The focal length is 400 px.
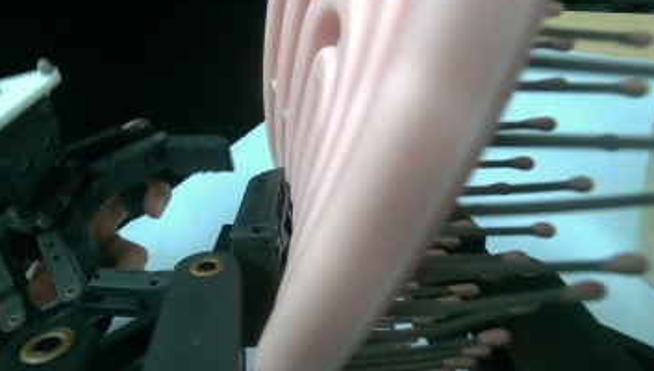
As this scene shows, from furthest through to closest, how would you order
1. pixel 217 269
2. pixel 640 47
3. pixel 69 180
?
pixel 640 47, pixel 69 180, pixel 217 269

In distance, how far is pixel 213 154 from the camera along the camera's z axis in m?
0.246

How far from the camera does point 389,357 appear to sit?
6.9 centimetres

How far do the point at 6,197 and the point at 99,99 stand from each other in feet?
2.514

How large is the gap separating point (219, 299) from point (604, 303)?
0.771ft

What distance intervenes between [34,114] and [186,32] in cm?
79.2

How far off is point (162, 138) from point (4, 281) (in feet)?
0.359

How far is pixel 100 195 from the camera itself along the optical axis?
0.222 m

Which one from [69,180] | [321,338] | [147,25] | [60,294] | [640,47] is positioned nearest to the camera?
[321,338]

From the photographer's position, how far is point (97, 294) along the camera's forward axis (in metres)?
0.172

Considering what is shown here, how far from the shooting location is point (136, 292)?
0.166 m

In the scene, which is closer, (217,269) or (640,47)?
(217,269)

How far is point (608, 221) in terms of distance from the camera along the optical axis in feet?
0.834

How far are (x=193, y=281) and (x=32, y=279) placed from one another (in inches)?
6.85

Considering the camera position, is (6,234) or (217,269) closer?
(217,269)

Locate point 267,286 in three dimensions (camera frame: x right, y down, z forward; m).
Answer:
(-0.011, 0.019, 0.074)

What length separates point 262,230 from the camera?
7.9cm

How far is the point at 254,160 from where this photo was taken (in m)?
0.453

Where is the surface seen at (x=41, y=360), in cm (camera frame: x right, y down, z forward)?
(-3.7, 2.3, 4.9)

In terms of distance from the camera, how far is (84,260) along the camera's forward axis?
0.639 feet

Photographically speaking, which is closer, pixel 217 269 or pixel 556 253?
pixel 217 269

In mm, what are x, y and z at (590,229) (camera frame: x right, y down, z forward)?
(160, 26, 256)

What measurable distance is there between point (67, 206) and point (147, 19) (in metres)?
0.782
